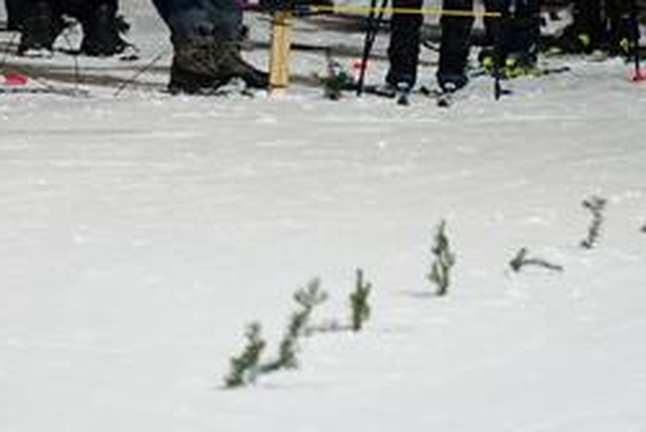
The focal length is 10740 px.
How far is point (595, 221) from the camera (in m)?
26.862
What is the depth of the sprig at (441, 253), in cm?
2520.0
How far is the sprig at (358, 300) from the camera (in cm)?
2260.0
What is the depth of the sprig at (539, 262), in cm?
2610.0
